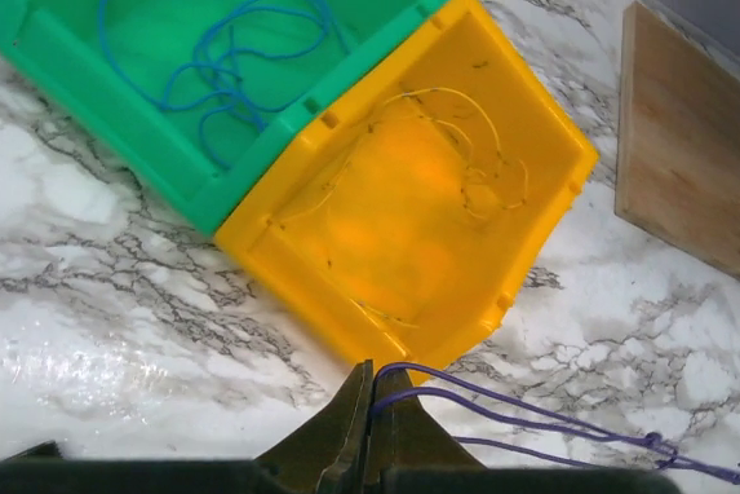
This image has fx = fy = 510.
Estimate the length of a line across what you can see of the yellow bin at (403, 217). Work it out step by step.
Actual size: about 18.0 cm
Edges: (311, 327), (533, 78)
Size in the image = sqrt((533 - 311)^2 + (327 - 78)^2) = 334 px
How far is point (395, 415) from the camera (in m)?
0.102
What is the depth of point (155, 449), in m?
0.230
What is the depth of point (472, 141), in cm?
31.6
